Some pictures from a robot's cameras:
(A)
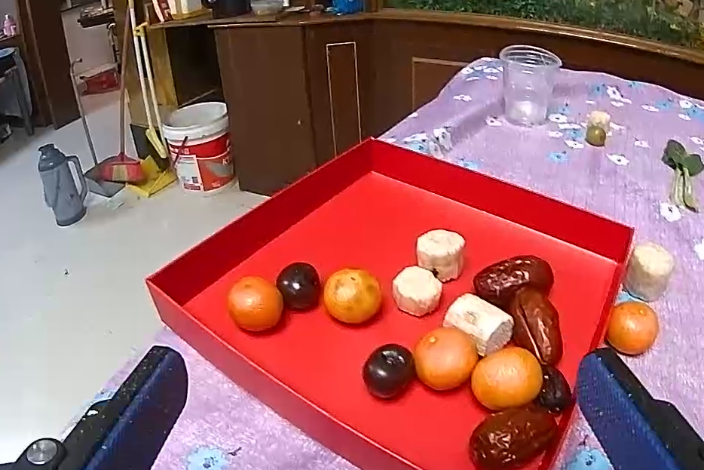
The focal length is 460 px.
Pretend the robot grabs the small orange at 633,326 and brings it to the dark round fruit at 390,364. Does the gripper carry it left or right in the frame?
left
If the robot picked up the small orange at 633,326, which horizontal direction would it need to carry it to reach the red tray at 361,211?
left
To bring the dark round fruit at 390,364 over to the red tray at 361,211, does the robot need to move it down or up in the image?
up
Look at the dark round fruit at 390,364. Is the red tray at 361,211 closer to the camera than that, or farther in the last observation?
farther
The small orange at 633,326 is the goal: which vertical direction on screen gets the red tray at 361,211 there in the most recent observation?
down
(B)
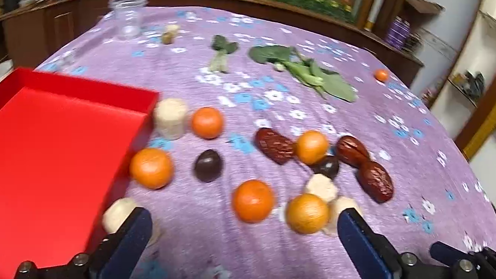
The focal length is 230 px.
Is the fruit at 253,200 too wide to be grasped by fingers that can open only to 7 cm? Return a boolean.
false
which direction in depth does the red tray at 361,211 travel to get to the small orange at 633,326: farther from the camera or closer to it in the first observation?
closer
